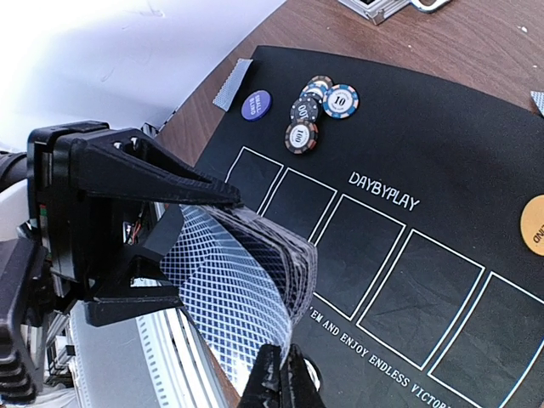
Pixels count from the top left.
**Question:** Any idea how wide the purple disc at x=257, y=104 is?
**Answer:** ~46 millimetres

